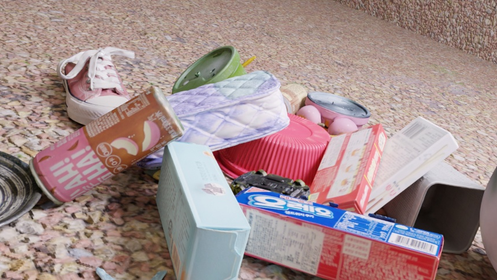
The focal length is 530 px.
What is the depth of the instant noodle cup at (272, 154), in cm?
74.9
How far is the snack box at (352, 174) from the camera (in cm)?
65.5
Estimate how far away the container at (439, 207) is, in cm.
68.4
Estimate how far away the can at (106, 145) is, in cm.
53.5
